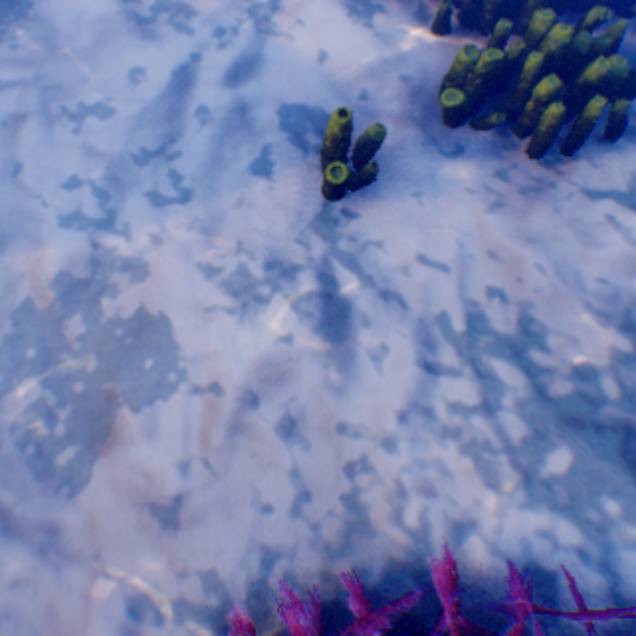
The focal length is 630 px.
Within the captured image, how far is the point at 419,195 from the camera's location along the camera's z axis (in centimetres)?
407

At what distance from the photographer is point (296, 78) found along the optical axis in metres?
4.36

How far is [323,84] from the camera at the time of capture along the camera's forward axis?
4359mm

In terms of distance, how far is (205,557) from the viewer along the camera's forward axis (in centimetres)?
339

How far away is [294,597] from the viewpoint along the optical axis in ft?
10.1

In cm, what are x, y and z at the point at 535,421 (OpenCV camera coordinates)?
(111, 49, 356)

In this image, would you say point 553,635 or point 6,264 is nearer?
point 553,635

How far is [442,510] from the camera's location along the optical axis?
3424 millimetres

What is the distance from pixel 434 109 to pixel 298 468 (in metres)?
2.55

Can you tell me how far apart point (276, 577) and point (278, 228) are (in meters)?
1.89

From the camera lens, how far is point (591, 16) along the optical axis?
399 cm

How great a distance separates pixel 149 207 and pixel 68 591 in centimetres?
215

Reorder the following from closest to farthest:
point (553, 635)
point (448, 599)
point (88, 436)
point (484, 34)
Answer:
point (448, 599)
point (553, 635)
point (88, 436)
point (484, 34)

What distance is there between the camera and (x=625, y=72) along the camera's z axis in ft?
12.9

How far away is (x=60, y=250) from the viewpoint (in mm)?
3859

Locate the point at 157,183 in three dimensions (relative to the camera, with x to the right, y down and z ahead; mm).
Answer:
(-1070, -903, 4026)

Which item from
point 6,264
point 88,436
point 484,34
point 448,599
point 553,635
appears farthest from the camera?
point 484,34

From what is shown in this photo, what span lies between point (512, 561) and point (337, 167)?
7.09 ft

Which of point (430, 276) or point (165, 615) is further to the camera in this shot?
point (430, 276)

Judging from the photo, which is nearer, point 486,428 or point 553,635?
point 553,635

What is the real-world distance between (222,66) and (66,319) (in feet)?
7.01

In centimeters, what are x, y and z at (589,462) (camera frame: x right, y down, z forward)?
(133, 67, 348)

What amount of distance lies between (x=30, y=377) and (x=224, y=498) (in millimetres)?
1302
